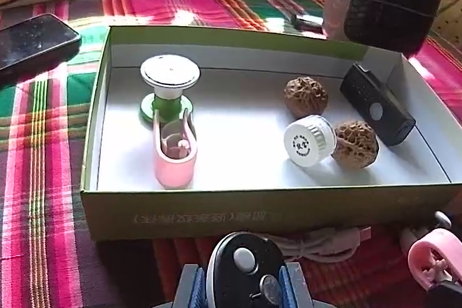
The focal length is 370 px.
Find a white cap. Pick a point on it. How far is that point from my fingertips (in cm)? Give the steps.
Where the fingertips would meet: at (238, 276), depth ≈ 13.1 cm
White cap: at (309, 140), depth ≈ 20.1 cm
Forward = object depth − fingertip depth = 20.1 − 13.1 = 7.0 cm
Right of the fingertips ≈ 3.9 cm
Down from the fingertips ≈ -5.7 cm
Distance = √(forward² + right² + down²) = √(7.0² + 3.9² + (-5.7)²) = 9.8 cm
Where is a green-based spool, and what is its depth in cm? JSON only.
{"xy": [170, 79], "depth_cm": 19.6}
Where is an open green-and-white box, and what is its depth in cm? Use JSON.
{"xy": [274, 207], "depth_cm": 16.3}
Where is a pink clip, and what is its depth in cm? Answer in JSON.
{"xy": [176, 149], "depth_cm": 18.8}
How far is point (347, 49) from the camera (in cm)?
27.3
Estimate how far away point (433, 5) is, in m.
0.294
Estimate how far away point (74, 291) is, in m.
0.144
